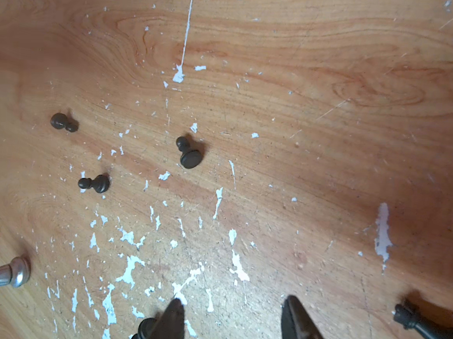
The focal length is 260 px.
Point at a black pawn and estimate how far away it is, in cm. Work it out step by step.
Pixel: (189, 154)
Edges: (176, 143), (197, 165)
Span in pixels = √((197 - 176)² + (165 - 143)²) = 30 px
Actual span ≈ 2.3 cm
Distance from the camera = focal length × actual span / span in pixels = 260 × 2.3 / 30 = 19.9 cm
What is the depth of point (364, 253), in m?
0.145
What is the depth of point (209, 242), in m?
0.189
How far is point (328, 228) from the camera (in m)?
0.154
